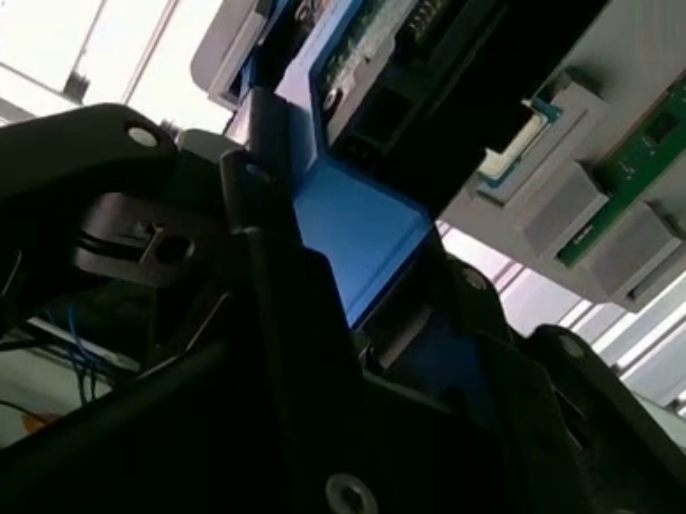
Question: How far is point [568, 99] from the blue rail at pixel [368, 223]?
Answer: Approximately 16.1 centimeters.

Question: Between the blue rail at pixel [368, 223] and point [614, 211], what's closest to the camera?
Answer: The blue rail at pixel [368, 223].

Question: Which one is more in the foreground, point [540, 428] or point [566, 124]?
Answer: Point [540, 428].

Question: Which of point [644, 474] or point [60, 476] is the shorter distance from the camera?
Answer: Point [60, 476].

